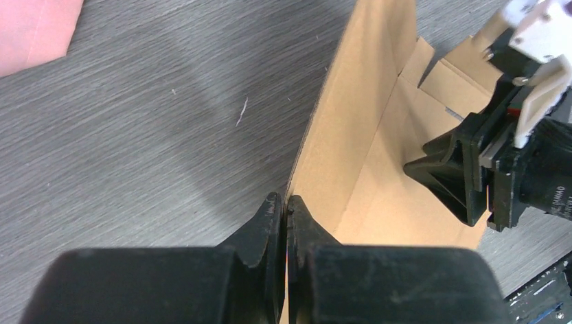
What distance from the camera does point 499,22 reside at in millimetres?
137

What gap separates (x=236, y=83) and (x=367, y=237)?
0.644ft

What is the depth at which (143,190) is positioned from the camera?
0.795ft

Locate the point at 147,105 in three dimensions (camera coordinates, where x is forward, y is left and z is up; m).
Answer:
(0.230, 0.108, 0.044)

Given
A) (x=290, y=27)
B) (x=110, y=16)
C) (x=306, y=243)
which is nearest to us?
(x=306, y=243)

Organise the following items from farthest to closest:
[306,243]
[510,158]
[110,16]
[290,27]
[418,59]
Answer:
1. [418,59]
2. [290,27]
3. [110,16]
4. [510,158]
5. [306,243]

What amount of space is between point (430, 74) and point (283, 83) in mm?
150

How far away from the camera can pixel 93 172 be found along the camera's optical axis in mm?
230

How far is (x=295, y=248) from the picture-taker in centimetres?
7.9

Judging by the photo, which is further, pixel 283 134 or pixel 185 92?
pixel 283 134

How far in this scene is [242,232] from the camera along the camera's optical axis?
0.092 metres

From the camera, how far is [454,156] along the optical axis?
0.656 ft

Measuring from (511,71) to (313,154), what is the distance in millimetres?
109

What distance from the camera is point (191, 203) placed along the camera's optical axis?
255 millimetres

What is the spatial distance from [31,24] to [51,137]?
7.6 cm

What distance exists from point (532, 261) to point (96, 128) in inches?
20.80

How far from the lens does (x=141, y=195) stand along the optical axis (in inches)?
9.55

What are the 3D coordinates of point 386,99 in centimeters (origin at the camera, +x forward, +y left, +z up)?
(27.0, -9.2, 5.7)

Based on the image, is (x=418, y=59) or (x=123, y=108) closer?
(x=123, y=108)

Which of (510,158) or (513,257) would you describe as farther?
(513,257)

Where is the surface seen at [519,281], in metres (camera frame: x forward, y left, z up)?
(0.394, -0.315, -0.162)

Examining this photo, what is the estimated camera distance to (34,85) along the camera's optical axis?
0.208m

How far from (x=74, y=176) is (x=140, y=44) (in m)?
0.113
